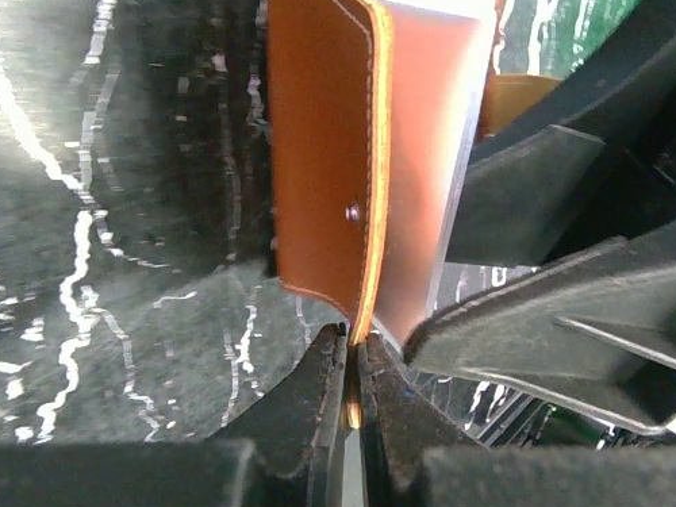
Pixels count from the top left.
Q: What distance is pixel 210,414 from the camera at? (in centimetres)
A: About 20.5 centimeters
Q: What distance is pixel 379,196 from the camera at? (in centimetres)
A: About 11.9 centimeters
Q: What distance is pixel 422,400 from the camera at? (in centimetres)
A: About 9.5 centimeters
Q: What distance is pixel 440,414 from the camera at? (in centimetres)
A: About 8.9 centimeters
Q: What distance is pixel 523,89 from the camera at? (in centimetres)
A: About 21.3 centimeters
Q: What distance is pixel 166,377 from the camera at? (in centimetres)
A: About 18.4 centimeters
